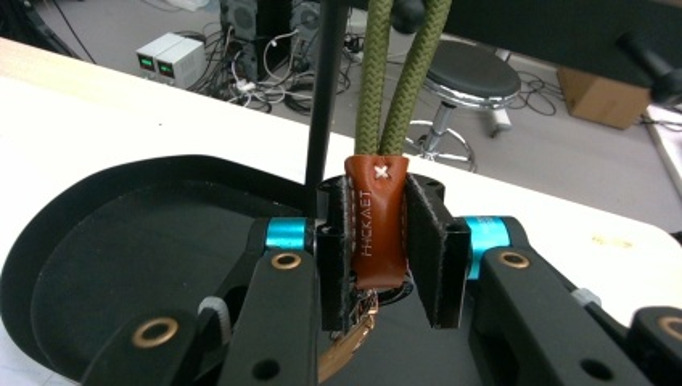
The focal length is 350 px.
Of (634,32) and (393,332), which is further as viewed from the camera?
(393,332)

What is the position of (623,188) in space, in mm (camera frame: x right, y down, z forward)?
(1300, -16, 1594)

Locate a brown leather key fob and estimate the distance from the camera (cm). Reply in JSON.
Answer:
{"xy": [378, 224], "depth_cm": 8.6}

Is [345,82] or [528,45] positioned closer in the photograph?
[528,45]

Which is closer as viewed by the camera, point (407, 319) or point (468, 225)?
point (468, 225)

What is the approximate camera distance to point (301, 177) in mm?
328

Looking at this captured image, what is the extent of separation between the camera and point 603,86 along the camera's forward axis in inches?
71.89

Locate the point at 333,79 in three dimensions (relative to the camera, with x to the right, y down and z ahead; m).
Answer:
(-0.003, -0.053, 0.165)

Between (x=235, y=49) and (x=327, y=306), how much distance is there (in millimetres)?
1666

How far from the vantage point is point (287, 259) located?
6.7 centimetres

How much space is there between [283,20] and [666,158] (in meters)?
2.047

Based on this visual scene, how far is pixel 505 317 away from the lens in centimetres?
5.6

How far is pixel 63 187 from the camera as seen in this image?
0.262m

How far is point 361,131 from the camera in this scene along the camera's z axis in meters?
0.087

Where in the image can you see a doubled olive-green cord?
(412, 81)

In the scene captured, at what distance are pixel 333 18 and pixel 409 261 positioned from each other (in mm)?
107

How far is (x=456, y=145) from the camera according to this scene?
158.4 centimetres

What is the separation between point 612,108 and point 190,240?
2.345 meters

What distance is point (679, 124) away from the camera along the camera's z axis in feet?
6.732
